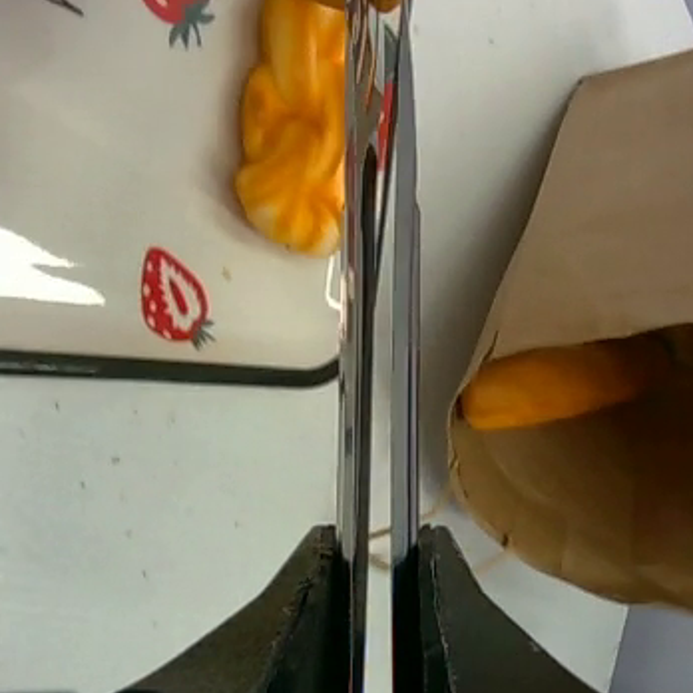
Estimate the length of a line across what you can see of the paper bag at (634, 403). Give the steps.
True size ~ 35.3 cm
Edges: (629, 68), (637, 602)
Apparent size = sqrt((637 - 629)**2 + (602 - 68)**2) = 534 px
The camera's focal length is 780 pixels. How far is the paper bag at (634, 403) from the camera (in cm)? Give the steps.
Depth = focal length * true size / apparent size = 780 * 35.3 / 534 = 51.6 cm
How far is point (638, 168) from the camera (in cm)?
43.0
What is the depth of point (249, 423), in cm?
35.6
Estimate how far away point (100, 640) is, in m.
0.310
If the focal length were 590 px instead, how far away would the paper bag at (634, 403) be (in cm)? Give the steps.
Depth = focal length * true size / apparent size = 590 * 35.3 / 534 = 39.0 cm
